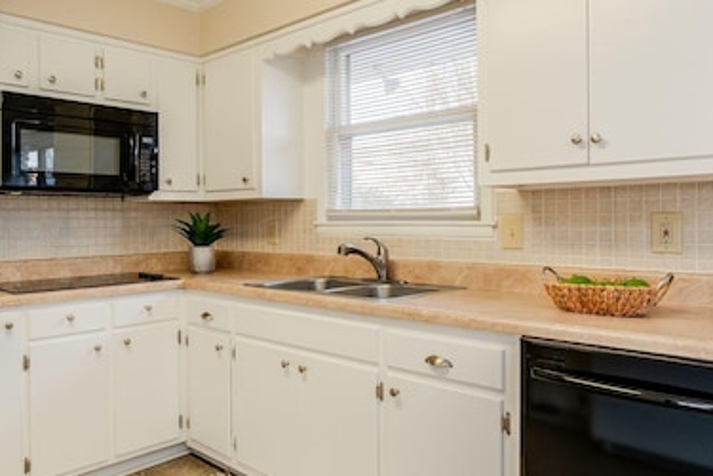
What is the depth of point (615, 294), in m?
1.714
